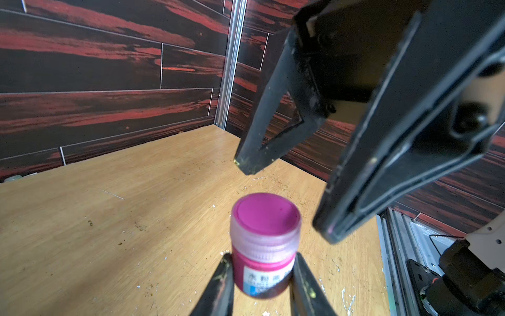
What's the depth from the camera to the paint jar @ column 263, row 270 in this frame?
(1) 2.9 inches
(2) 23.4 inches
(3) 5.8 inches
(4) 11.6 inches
(1)
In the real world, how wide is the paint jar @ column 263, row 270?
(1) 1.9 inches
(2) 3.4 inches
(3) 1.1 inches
(3)
